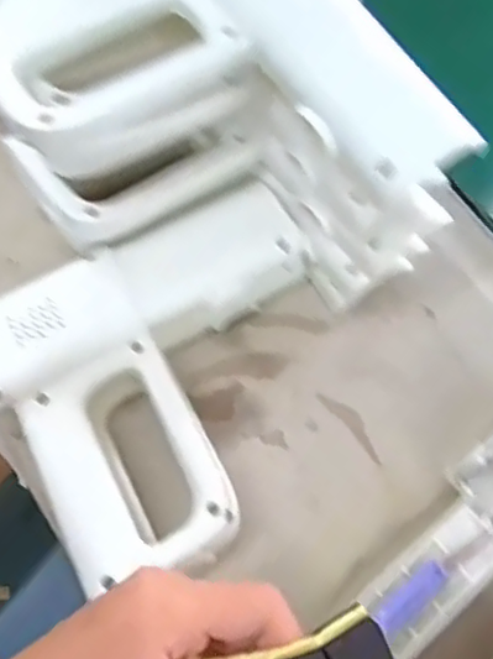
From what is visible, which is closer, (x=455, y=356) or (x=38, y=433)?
(x=38, y=433)

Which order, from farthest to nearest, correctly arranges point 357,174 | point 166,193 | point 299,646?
point 166,193
point 357,174
point 299,646

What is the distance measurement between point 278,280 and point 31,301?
0.155 metres

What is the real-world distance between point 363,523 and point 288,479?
0.051 m

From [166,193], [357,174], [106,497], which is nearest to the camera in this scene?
[357,174]

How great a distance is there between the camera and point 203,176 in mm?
431

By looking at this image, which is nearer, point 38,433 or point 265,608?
point 265,608

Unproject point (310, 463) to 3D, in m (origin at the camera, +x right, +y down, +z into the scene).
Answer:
(0.039, 0.082, 0.446)

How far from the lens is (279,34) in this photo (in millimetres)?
347

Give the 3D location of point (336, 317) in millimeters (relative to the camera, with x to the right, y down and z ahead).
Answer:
(59, -8, 469)

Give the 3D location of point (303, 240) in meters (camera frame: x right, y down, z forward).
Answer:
(0.035, -0.054, 0.436)

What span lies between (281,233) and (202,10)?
0.134m

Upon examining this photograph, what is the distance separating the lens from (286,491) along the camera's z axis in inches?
17.31

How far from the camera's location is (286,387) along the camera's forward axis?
1.508 ft

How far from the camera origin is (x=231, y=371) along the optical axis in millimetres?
459

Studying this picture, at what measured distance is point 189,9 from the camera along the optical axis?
1.186 feet

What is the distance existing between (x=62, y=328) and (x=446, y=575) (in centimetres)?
24.9

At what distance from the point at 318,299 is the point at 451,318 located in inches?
3.59

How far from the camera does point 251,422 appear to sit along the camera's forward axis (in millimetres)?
450

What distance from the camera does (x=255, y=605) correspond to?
26.4 cm

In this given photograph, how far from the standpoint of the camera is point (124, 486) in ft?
1.282

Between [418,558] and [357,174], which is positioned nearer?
[357,174]

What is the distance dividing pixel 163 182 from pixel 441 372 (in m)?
0.215
